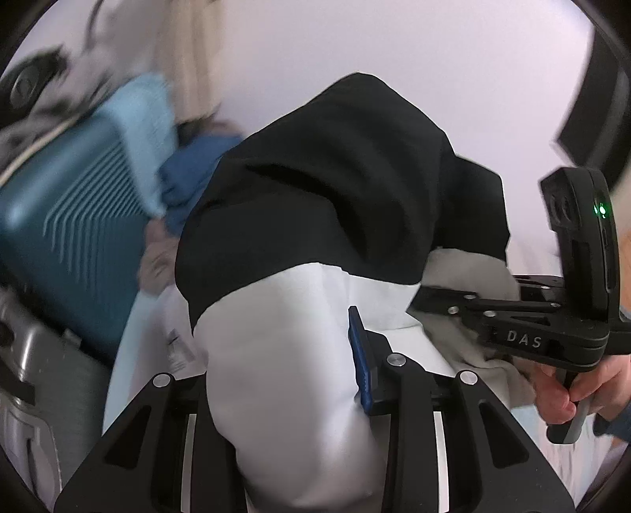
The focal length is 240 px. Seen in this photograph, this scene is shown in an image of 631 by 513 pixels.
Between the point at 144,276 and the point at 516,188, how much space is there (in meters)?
1.000

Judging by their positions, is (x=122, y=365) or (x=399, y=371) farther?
(x=122, y=365)

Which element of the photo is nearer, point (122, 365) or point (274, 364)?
point (274, 364)

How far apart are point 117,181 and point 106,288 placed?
0.146 meters

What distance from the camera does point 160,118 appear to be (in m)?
0.280

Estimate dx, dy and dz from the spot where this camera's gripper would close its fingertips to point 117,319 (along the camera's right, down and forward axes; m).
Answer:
(-0.279, 0.051, 0.125)

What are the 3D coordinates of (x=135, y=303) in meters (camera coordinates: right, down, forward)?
(-0.252, 0.063, 0.273)

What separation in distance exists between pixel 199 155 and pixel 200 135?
0.174ft

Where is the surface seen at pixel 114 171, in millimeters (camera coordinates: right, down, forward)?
(-256, -113, 221)

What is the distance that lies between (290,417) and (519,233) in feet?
3.479

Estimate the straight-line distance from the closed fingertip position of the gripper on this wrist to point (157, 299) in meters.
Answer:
0.264

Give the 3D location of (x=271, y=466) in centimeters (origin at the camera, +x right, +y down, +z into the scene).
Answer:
(-1.2, 6.1, 5.2)

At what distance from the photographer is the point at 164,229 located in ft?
1.031

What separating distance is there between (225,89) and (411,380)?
60.0cm

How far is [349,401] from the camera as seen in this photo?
0.066m

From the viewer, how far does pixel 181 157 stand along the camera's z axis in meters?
0.334

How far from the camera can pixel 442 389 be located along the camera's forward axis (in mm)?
64

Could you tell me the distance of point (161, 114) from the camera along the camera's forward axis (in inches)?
10.98

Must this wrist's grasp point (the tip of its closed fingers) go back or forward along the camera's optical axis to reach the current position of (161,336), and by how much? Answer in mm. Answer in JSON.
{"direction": "forward", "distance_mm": 125}

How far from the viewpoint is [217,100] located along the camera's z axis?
0.355 metres

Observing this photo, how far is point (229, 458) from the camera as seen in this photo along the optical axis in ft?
0.139

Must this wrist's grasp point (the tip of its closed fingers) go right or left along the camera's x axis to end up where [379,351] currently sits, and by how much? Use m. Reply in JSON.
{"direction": "right", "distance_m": 0.024}

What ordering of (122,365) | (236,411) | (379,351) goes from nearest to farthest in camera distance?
(236,411) → (379,351) → (122,365)

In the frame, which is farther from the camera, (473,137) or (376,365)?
(473,137)

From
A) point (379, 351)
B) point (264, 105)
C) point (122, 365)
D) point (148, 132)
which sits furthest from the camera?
point (264, 105)

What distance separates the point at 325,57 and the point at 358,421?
56.1 cm

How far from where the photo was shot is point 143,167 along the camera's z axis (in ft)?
0.935
